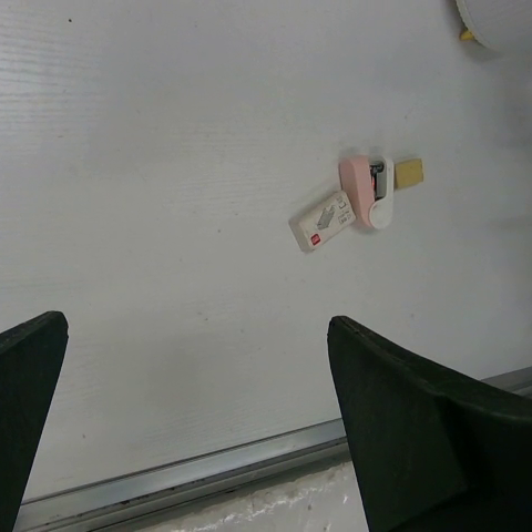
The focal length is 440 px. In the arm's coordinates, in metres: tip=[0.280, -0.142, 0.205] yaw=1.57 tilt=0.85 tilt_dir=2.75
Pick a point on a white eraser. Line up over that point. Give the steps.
White eraser: at (324, 221)
Spot straight below the gripper: (102, 269)
Error right in the image: about 0.182 m
Error up in the image: about 0.035 m
Image right, in the arm's axes = (cos(yaw), sin(yaw)) = (cos(1.57), sin(1.57)) = (0.001, 1.000)
Image up, in the arm's axes = (-sin(yaw), cos(yaw)) = (-1.000, 0.001)
Move = error right * image right + error up * image up = 0.182 * (0.001, 1.000) + 0.035 * (-1.000, 0.001) = (-0.035, 0.182) m
Goal = tip + move = (0.280, -0.142) + (-0.035, 0.182) = (0.245, 0.040) m
Length of the move = sqrt((-0.035)^2 + 0.182^2) = 0.185 m
Lined up before the move (within 0.02 m)? 0.185 >= 0.02, so no
